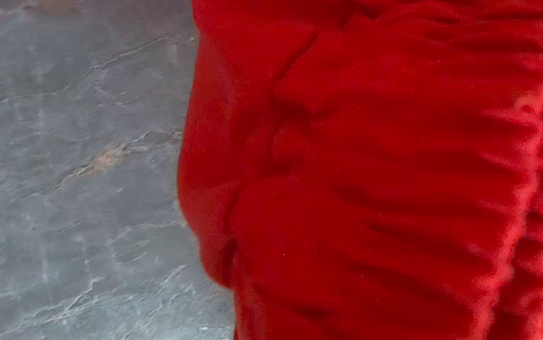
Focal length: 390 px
**Distance between point column 80, row 99 and point column 149, row 116 please
Measure in centimeters. Answer in a sentence.**
From point column 80, row 99 to point column 149, row 116 it is 4.1 cm.

**Distance between point column 103, row 2 and point column 13, row 266 please
Measure in centimeters. Answer in a sentence.**
From point column 103, row 2 to point column 13, row 266 it is 16.4 cm.

**Distance between point column 16, row 328 and point column 199, row 304 please
Measure in centimeters. Answer in a sentence.**
From point column 16, row 328 to point column 199, row 304 it is 10.0 cm.

**Checking: how far is point column 396, row 339 from my camera right now in centimeters? Answer in a sentence.**
The camera sees point column 396, row 339 at a depth of 7.5 cm.

